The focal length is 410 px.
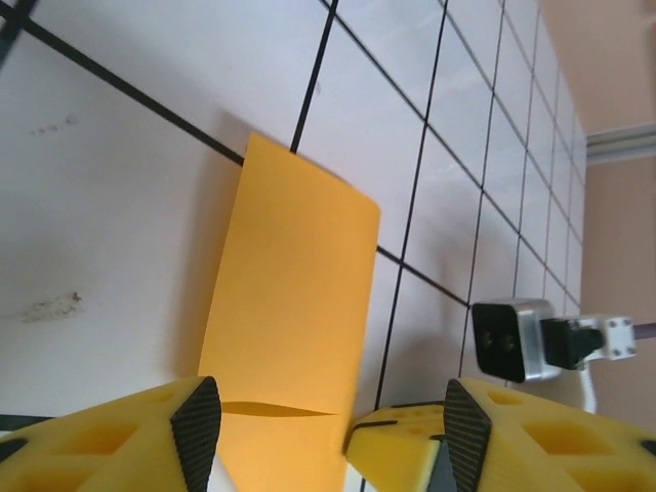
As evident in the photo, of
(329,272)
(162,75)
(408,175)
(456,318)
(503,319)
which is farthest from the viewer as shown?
(456,318)

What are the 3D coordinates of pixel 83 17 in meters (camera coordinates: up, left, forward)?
(0.068, 0.072, 0.119)

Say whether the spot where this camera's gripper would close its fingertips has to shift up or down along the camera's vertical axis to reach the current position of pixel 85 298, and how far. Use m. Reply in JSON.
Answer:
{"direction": "up", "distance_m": 0.020}

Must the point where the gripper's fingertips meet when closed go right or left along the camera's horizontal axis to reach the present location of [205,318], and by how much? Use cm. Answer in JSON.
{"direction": "left", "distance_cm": 4.5}

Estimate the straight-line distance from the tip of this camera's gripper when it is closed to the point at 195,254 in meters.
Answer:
0.08

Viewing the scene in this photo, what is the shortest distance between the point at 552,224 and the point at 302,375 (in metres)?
0.46

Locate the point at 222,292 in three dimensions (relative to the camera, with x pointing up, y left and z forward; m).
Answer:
(-0.016, 0.037, 0.147)

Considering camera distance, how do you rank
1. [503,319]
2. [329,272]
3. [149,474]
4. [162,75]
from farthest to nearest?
1. [503,319]
2. [329,272]
3. [162,75]
4. [149,474]

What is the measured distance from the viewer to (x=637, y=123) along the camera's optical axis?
2.247 ft

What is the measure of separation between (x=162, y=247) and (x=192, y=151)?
0.119 ft

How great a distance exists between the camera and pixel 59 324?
112 mm

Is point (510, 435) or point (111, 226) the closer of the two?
point (510, 435)

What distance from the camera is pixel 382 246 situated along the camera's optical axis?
229mm

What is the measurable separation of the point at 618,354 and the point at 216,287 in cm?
19.4

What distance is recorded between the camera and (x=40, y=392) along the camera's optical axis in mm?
108

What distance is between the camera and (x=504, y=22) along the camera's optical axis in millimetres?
397

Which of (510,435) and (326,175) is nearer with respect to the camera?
(510,435)

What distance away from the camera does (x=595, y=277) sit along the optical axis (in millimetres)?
661

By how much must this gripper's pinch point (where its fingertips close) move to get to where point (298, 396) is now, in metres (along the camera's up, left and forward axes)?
(-0.028, 0.013, 0.078)

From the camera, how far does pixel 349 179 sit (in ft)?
0.69

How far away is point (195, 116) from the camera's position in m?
0.14

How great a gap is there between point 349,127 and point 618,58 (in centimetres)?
57.8

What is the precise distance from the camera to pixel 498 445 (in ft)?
0.22

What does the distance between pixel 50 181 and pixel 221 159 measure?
0.06 metres

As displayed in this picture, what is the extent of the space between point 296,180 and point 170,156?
0.06 metres

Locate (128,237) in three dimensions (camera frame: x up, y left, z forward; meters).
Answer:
(0.003, 0.062, 0.127)

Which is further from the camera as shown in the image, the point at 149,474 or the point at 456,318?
the point at 456,318
